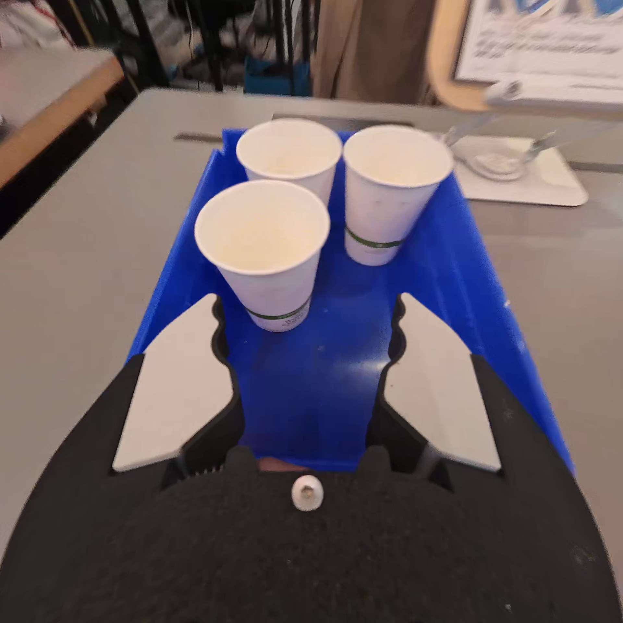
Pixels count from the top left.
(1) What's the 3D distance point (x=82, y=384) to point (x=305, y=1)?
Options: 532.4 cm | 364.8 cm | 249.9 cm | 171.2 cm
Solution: 249.9 cm
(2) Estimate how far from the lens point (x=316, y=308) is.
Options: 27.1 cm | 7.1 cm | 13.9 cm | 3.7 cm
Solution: 27.1 cm
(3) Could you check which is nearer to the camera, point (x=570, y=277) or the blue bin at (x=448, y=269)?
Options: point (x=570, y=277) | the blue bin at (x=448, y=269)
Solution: the blue bin at (x=448, y=269)
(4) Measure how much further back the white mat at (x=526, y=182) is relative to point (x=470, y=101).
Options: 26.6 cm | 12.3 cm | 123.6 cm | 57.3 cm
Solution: 12.3 cm
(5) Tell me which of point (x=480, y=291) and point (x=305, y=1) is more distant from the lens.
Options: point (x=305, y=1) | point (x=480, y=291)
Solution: point (x=305, y=1)
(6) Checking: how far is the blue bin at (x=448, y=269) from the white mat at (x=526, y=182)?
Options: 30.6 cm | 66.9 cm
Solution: 30.6 cm
